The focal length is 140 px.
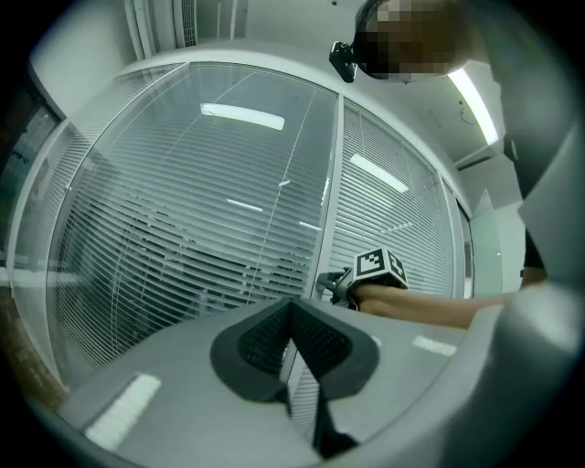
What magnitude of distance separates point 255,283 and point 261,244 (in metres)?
0.106

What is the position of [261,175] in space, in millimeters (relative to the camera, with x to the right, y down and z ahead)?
(-97, -178, 407)

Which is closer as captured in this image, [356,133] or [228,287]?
[228,287]

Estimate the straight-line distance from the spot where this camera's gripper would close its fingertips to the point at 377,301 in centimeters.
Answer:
15.4

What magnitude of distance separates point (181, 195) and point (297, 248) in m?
0.373

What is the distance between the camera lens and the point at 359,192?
1.654ft

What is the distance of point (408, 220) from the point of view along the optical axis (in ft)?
1.844

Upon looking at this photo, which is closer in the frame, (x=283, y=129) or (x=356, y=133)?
(x=283, y=129)

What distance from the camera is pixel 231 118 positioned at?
0.423 meters

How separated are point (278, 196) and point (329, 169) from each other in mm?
231

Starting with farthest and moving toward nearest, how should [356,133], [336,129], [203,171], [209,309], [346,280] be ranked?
[356,133]
[336,129]
[203,171]
[209,309]
[346,280]

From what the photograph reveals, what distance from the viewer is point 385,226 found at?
506 mm

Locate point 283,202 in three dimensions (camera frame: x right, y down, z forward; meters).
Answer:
(-0.028, -0.092, 0.409)

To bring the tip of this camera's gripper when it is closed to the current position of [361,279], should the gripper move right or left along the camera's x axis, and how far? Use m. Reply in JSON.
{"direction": "right", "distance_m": 0.107}

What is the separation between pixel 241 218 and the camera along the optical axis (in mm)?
365

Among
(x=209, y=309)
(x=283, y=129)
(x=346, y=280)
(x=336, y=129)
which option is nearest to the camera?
(x=346, y=280)

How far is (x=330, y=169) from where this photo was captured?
475 millimetres

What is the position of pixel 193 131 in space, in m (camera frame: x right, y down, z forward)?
(-0.363, -0.371, 0.369)

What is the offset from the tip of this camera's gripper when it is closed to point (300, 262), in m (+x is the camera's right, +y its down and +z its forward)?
(0.012, 0.032, 0.275)

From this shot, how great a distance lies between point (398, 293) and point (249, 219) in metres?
0.369

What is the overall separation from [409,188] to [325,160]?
552mm

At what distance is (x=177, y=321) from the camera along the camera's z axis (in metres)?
0.259

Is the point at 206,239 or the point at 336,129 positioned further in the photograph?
the point at 336,129

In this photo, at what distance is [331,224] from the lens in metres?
0.413

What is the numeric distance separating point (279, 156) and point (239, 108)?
320 mm

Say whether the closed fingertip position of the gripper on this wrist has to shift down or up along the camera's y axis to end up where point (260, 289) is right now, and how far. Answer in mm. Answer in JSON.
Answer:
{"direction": "down", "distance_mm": 96}

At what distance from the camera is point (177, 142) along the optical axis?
346 mm
